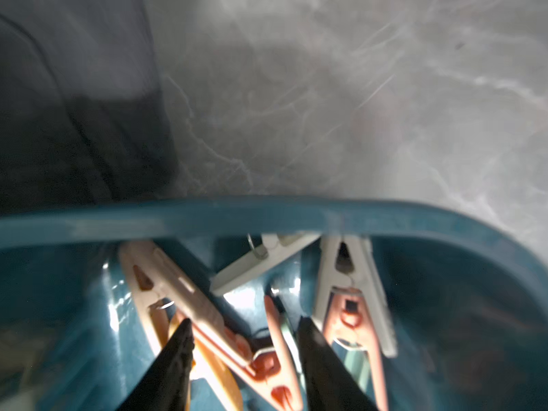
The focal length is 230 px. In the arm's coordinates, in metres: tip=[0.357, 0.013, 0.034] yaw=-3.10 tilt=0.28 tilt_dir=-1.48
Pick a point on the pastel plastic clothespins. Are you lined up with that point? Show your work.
Pastel plastic clothespins: pixel (182, 292)
Going straight down, the gripper lands at: (242, 301)
Error right in the picture ≈ -0.027 m
Error up in the picture ≈ 0.012 m
Picture right, in the arm's axes = (cos(yaw), sin(yaw)) = (cos(-3.10), sin(-3.10)) = (-0.999, -0.042)
Picture up, in the arm's axes = (-sin(yaw), cos(yaw)) = (0.042, -0.999)
Move = error right · picture right + error up · picture up = -0.027 · (-0.999, -0.042) + 0.012 · (0.042, -0.999) = (0.027, -0.011) m
Target = tip + move = (0.357, 0.013) + (0.027, -0.011) = (0.384, 0.002) m
Distance to move = √(0.027² + (-0.011)²) = 0.029 m
Lined up (within 0.02 m)? 0.029 ≥ 0.02, so no
